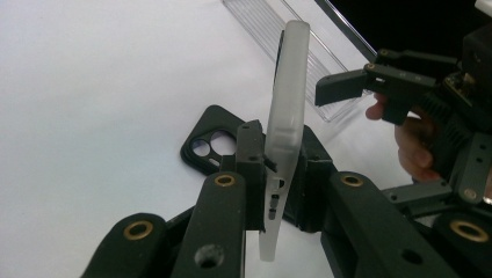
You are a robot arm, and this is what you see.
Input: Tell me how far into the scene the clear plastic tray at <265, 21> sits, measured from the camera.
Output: approx. 400 mm
